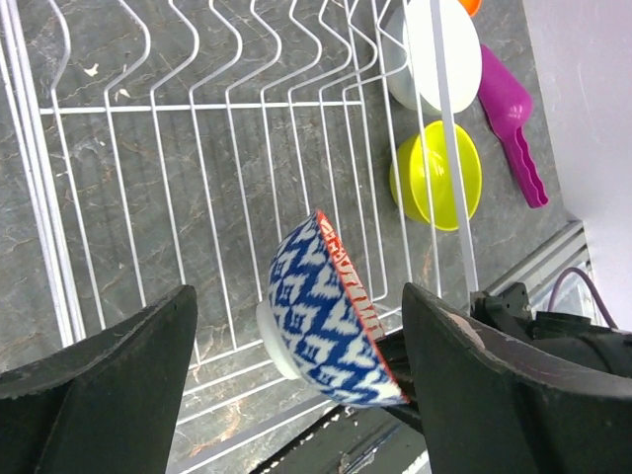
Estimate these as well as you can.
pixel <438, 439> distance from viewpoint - 0.109 m.
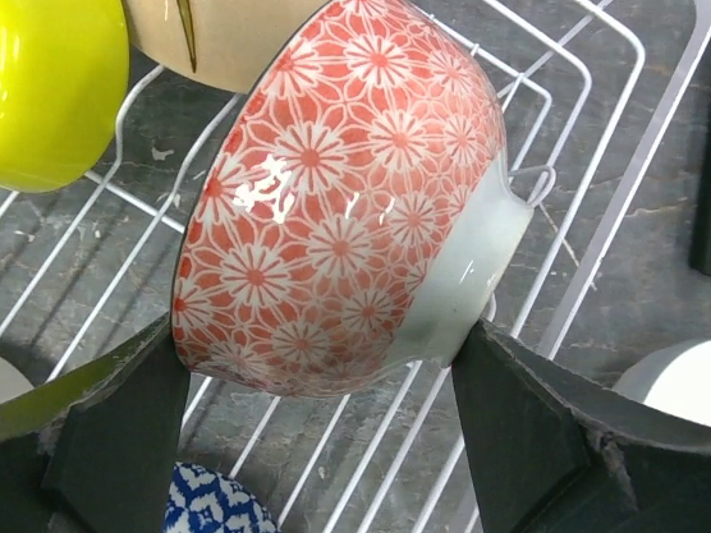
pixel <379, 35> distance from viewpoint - 0.113 m.
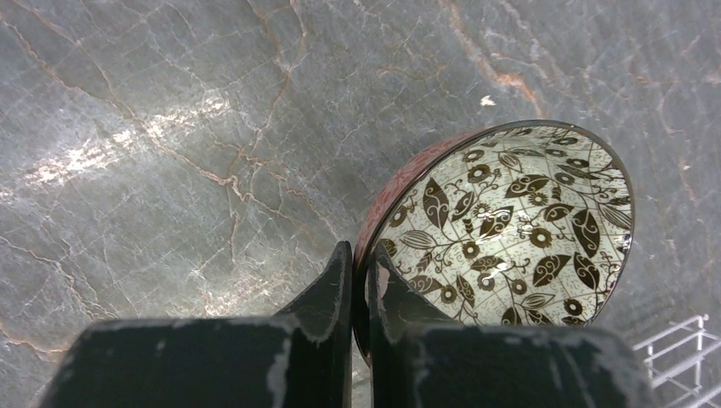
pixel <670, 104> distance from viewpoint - 0.285 m.
